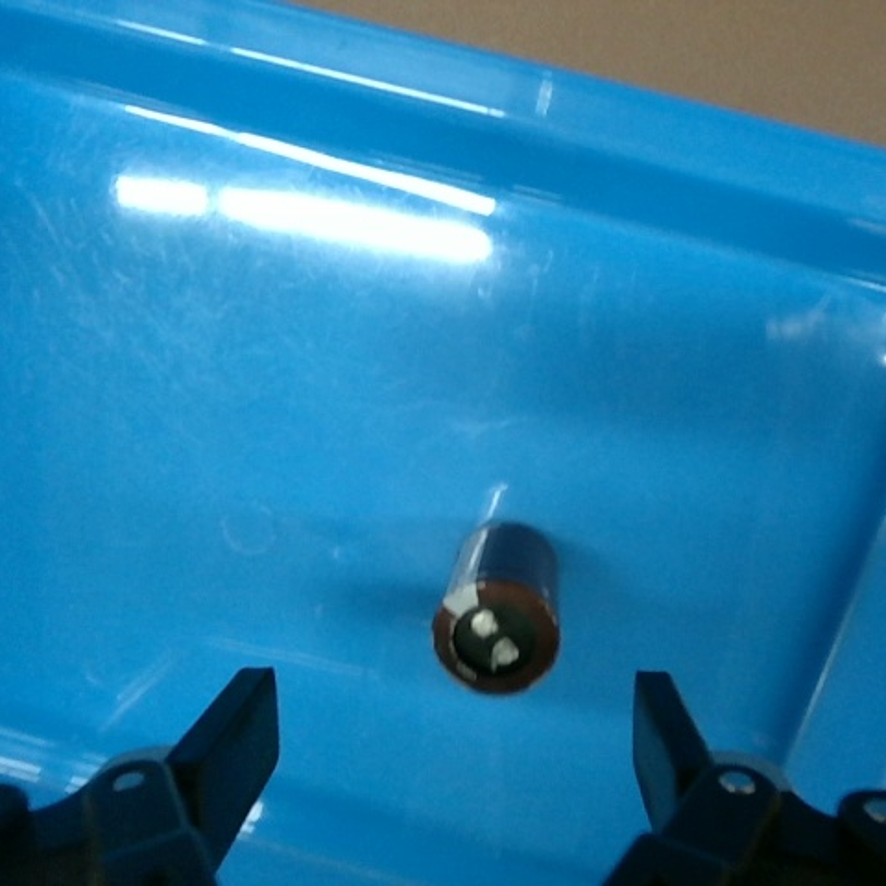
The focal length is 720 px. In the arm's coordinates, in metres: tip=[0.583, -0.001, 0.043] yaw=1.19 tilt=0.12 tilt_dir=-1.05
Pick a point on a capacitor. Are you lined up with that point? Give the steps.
Capacitor: at (497, 606)
Spot straight below the gripper: (476, 631)
Error right in the picture ≈ 0.010 m
Error up in the picture ≈ 0.026 m
Picture right, in the arm's axes = (cos(yaw), sin(yaw)) = (cos(1.19), sin(1.19)) = (0.372, 0.928)
Picture up, in the arm's axes = (-sin(yaw), cos(yaw)) = (-0.928, 0.372)
Move = error right · picture right + error up · picture up = 0.010 · (0.372, 0.928) + 0.026 · (-0.928, 0.372) = (-0.020, 0.019) m
Target = tip + move = (0.583, -0.001) + (-0.020, 0.019) = (0.563, 0.018) m
Distance to move = √((-0.020)² + 0.019²) = 0.028 m
Lined up (within 0.02 m)? 0.028 ≥ 0.02, so no
